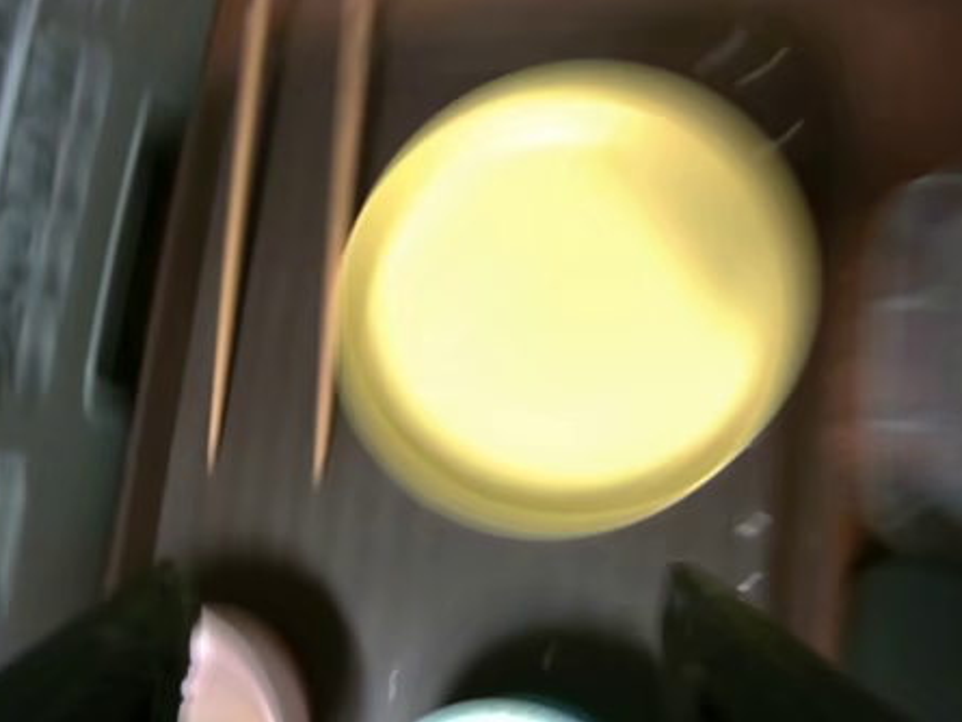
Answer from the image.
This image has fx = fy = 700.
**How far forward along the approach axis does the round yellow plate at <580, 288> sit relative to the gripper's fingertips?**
8.2 in along the approach axis.

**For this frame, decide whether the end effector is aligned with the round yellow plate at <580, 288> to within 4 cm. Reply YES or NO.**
NO

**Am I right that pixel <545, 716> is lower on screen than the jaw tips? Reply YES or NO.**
YES.

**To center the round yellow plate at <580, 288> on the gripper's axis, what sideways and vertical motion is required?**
Go 2.6 in right and 0.9 in down.

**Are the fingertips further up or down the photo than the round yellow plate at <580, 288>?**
In the photo, the fingertips appear further down.

